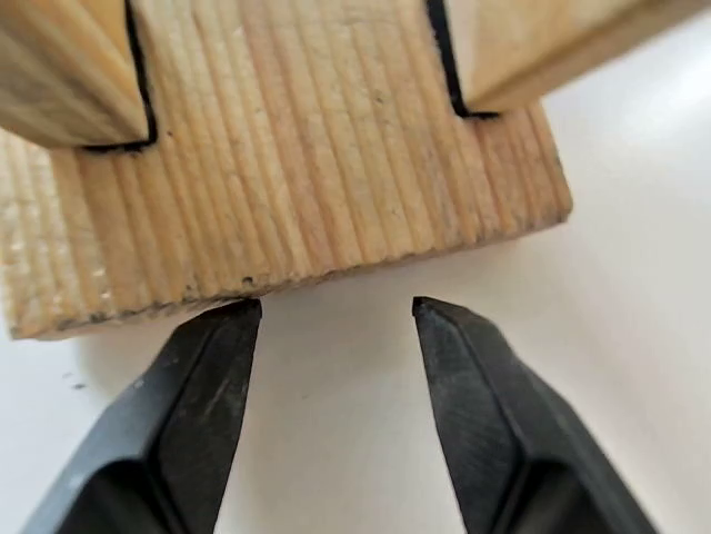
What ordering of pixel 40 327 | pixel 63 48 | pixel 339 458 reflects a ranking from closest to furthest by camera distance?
pixel 63 48
pixel 40 327
pixel 339 458

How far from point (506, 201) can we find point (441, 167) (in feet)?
0.067

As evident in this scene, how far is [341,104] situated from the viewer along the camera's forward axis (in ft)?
0.279

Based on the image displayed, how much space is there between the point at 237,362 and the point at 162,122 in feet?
0.190

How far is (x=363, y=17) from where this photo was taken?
0.284 feet

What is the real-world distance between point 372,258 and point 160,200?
0.051 meters

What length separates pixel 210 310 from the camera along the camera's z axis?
0.271 ft

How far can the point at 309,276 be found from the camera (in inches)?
3.25

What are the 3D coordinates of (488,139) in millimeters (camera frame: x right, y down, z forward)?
(38, -40, 92)

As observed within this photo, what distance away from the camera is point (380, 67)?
0.087m

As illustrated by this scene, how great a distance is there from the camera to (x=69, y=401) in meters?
0.090

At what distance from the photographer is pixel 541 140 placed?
9.7 cm

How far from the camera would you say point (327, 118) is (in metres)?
0.084

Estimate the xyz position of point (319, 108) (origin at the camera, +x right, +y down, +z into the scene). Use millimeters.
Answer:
(-7, -44, 84)

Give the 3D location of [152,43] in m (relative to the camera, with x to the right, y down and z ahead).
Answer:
(-0.045, -0.056, 0.078)

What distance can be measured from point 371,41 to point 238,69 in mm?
35

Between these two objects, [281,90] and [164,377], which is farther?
[281,90]

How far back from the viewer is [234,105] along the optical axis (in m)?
0.081

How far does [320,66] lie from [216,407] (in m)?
0.084

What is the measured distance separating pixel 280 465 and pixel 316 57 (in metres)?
0.106

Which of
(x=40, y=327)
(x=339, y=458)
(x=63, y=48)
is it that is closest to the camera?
(x=63, y=48)

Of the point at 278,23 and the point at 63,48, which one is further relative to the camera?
the point at 278,23

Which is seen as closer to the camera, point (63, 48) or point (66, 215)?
point (63, 48)
